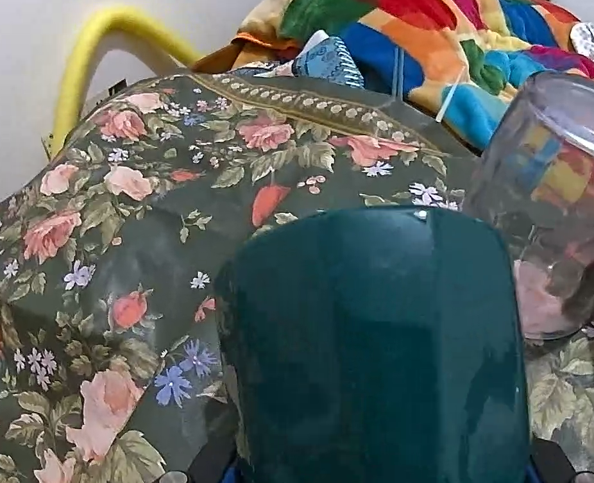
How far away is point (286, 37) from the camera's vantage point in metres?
0.554

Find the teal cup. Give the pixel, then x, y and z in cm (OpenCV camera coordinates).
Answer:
[380,403], at (1.3, 2.6, 5.9)

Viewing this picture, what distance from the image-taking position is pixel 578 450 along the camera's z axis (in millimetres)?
93

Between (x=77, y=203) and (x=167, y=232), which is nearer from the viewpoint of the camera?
(x=167, y=232)

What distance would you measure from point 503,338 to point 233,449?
7.0 centimetres

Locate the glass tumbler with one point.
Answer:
[566, 217]

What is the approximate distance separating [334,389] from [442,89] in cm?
40.4

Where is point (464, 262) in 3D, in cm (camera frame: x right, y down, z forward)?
(3.0, 0.3, 6.7)

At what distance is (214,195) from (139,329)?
78mm

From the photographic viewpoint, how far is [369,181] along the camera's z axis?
19.1 centimetres

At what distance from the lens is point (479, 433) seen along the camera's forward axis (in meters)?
0.058

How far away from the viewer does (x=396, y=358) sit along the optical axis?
6.0 centimetres

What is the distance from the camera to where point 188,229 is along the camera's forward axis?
20.0 cm

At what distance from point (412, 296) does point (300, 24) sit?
57.1 centimetres

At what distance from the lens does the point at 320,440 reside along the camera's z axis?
2.45 inches

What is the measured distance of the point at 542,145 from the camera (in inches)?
3.69

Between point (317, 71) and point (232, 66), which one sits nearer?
point (317, 71)

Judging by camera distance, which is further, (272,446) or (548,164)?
(548,164)

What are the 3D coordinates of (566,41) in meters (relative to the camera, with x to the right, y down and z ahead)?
(0.530, -0.461, 0.617)
